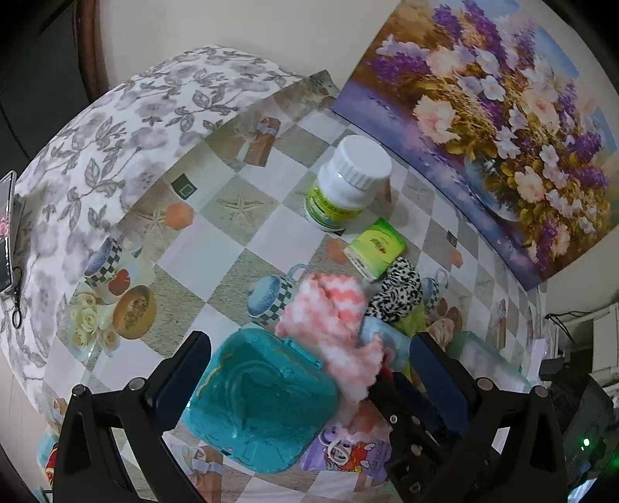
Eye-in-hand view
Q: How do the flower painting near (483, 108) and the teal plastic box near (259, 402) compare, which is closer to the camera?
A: Out of the flower painting near (483, 108) and the teal plastic box near (259, 402), closest to the camera is the teal plastic box.
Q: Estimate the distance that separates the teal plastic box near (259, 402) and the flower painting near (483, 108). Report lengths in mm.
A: The distance of the teal plastic box near (259, 402) from the flower painting near (483, 108) is about 442 mm.
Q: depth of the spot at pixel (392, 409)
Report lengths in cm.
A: The depth of the spot at pixel (392, 409) is 11.7 cm.
